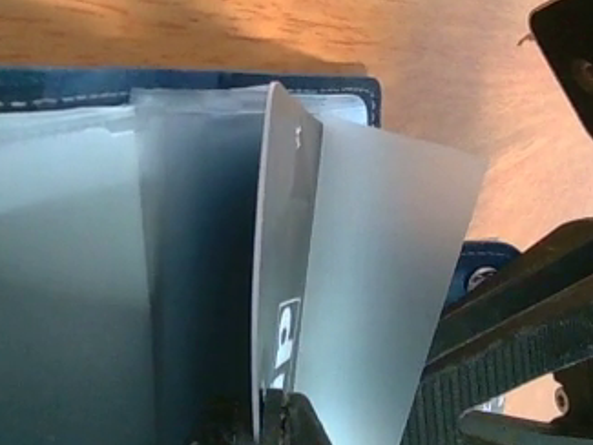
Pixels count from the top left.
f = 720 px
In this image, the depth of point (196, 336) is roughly 4.1 inches.
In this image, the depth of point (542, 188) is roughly 13.9 inches.
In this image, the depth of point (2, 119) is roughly 2.9 inches.
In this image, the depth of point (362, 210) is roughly 4.5 inches.
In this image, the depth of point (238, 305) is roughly 4.3 inches.
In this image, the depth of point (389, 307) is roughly 4.5 inches.
